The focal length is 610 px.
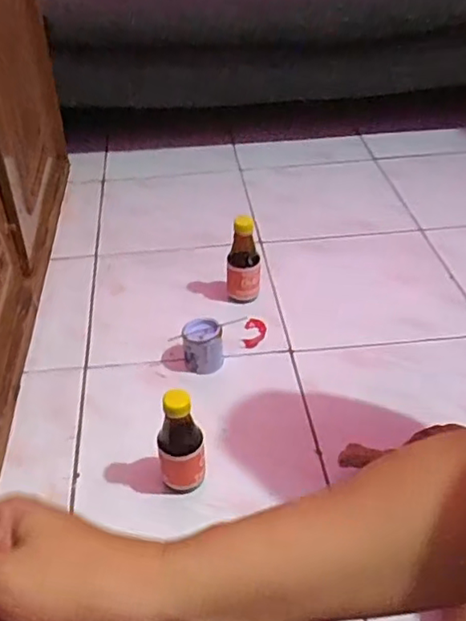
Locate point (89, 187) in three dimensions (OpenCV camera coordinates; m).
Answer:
(-0.312, -0.266, 1.331)

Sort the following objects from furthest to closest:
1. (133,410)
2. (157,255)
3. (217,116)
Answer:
(217,116)
(157,255)
(133,410)

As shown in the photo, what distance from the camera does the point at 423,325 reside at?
0.962 m

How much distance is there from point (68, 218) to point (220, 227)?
33.4cm

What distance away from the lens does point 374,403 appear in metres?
0.827

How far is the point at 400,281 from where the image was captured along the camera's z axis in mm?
1072

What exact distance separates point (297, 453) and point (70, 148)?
39.38 inches

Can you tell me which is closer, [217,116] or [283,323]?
[283,323]

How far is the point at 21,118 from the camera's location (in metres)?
1.175

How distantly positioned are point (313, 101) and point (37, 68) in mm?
624

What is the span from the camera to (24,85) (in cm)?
117.4

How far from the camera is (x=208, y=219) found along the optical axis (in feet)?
3.855

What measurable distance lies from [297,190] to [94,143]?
0.503m

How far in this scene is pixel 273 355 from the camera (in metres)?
0.899

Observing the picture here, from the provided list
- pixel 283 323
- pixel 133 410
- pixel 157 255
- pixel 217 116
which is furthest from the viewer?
pixel 217 116

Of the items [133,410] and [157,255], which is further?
[157,255]

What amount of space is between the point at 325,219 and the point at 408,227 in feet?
0.516

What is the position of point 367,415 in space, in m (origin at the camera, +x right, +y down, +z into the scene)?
(0.176, 0.138, 0.805)

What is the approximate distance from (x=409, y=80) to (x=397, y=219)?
0.501 meters

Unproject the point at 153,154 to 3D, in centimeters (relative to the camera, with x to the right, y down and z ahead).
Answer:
(-19.3, -37.7, 149.3)

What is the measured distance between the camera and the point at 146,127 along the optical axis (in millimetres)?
1455

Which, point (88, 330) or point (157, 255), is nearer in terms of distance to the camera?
point (88, 330)

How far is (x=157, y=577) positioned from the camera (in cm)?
27.9
